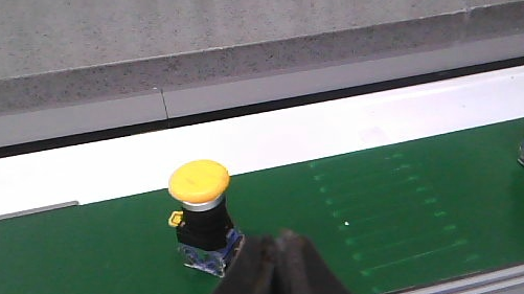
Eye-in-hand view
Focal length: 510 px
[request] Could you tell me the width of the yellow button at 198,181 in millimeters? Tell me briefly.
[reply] 36 mm, roughly.
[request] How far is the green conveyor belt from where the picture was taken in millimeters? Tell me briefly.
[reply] Its depth is about 349 mm.
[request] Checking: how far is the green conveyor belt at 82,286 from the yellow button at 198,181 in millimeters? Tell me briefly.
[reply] approx 118 mm
